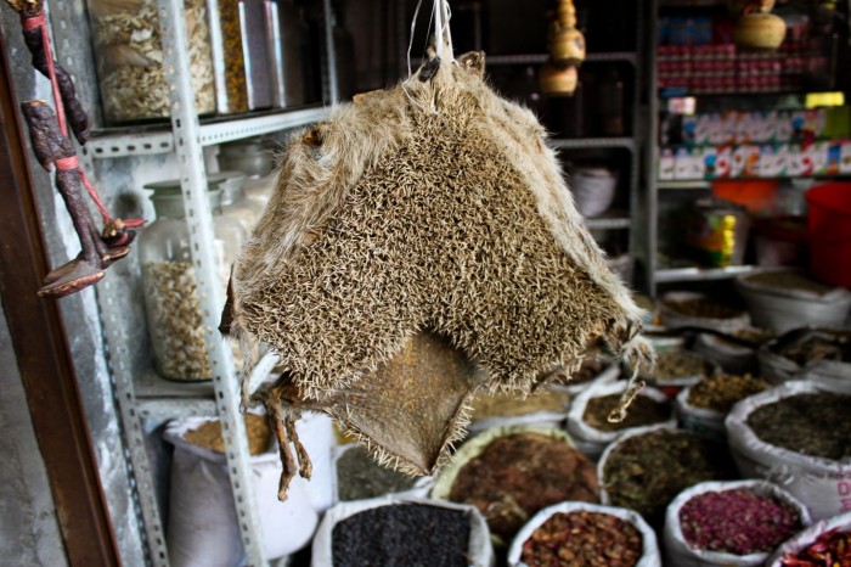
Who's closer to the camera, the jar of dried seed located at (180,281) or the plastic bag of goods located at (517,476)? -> The jar of dried seed.
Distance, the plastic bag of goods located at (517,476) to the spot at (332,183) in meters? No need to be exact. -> Approx. 1.4m.
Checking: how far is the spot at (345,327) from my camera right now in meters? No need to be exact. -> Approx. 1.0m.
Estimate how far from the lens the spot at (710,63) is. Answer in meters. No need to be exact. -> Approx. 3.1m.
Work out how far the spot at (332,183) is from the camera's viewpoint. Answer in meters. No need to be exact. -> Approx. 1.0m.
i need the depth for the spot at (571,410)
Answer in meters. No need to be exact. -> Approx. 2.5m.
